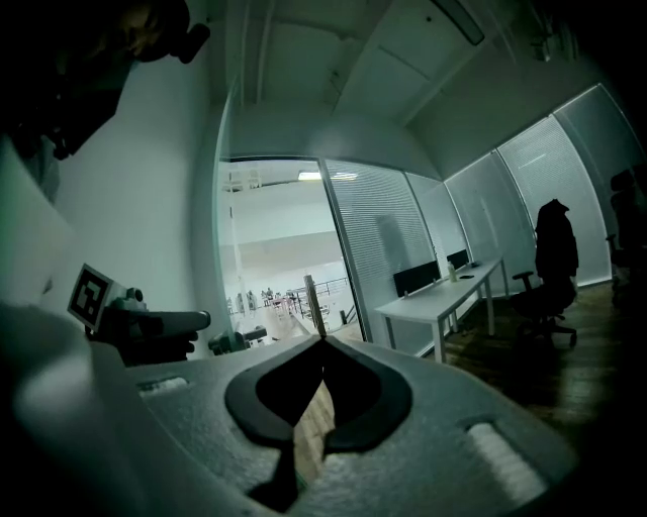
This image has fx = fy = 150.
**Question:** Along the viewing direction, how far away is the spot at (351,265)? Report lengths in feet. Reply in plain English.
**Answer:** From the lens, the spot at (351,265) is about 4.2 feet away.

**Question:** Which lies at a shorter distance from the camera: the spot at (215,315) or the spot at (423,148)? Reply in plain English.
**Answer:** Of the spot at (423,148) and the spot at (215,315), the one nearer the lens is the spot at (215,315).

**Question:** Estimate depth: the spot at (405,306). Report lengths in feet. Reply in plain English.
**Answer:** The camera is separated from the spot at (405,306) by 3.6 feet.

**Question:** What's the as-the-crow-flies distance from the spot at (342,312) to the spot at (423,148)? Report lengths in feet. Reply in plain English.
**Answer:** From the spot at (342,312) to the spot at (423,148) it is 12.6 feet.

